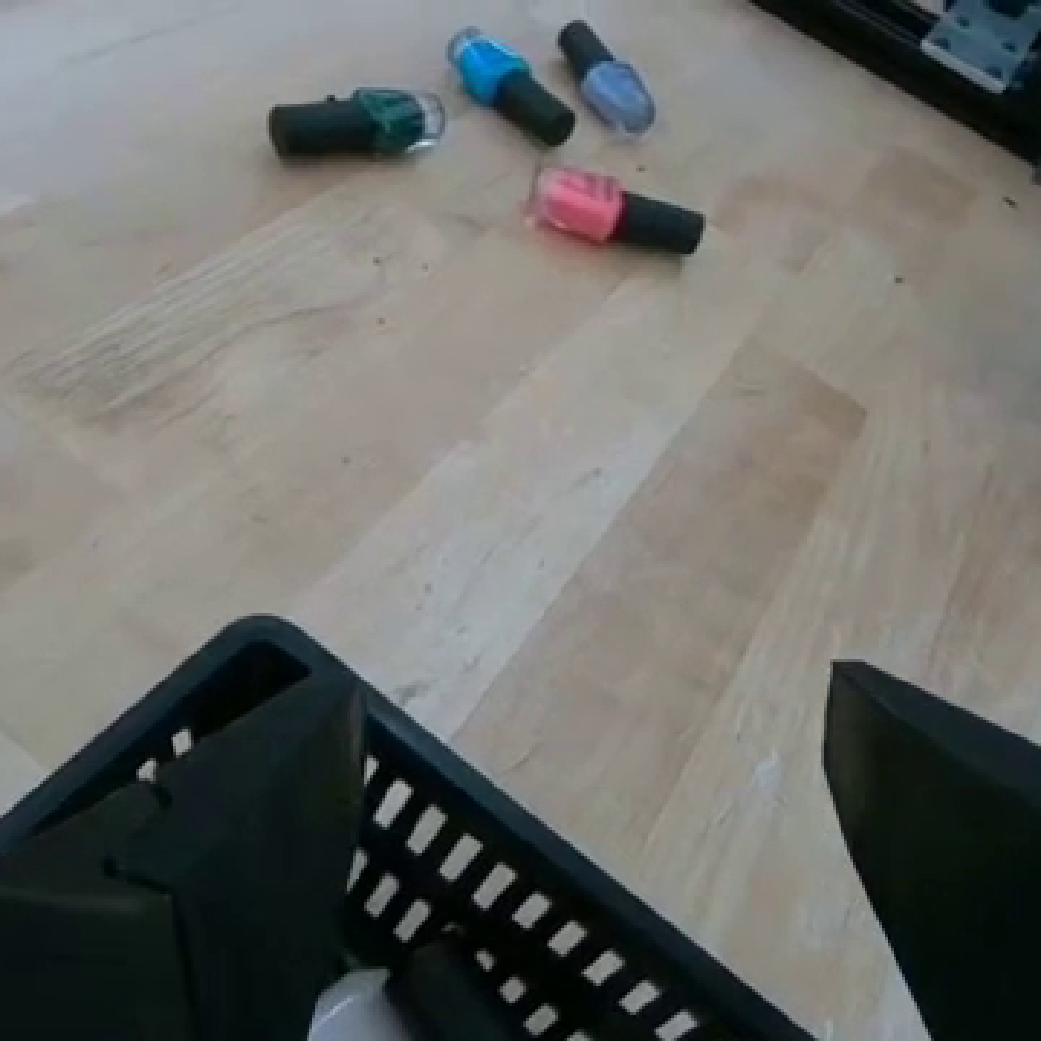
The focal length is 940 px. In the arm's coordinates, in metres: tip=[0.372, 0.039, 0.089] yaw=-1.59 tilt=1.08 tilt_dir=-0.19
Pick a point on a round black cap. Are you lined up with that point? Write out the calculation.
Round black cap: pixel (533, 105)
Going straight down, the gripper lands at: (481, 836)
Offset right in the image: about 0.021 m
Offset up in the image: about 0.296 m
Image right, in the arm's axes = (cos(yaw), sin(yaw)) = (cos(-1.59), sin(-1.59)) = (-0.019, -1.000)
Image up, in the arm's axes = (-sin(yaw), cos(yaw)) = (1.000, -0.019)
Move = offset right * image right + offset up * image up = 0.021 * (-0.019, -1.000) + 0.296 * (1.000, -0.019) = (0.296, -0.027) m
Target = tip + move = (0.372, 0.039) + (0.296, -0.027) = (0.668, 0.012) m
Length of the move = sqrt(0.296^2 + (-0.027)^2) = 0.297 m
Lined up (within 0.02 m)? 0.297 >= 0.02, so no
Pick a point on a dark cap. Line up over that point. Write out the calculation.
Dark cap: pixel (328, 128)
Going straight down, the gripper lands at: (481, 836)
Offset right in the image: about -0.050 m
Offset up in the image: about 0.244 m
Image right, in the arm's axes = (cos(yaw), sin(yaw)) = (cos(-1.59), sin(-1.59)) = (-0.019, -1.000)
Image up, in the arm's axes = (-sin(yaw), cos(yaw)) = (1.000, -0.019)
Move = offset right * image right + offset up * image up = -0.050 * (-0.019, -1.000) + 0.244 * (1.000, -0.019) = (0.245, 0.045) m
Target = tip + move = (0.372, 0.039) + (0.245, 0.045) = (0.617, 0.084) m
Length of the move = sqrt(0.245^2 + 0.045^2) = 0.249 m
Lined up to begin with (within 0.02 m)? 0.249 >= 0.02, so no
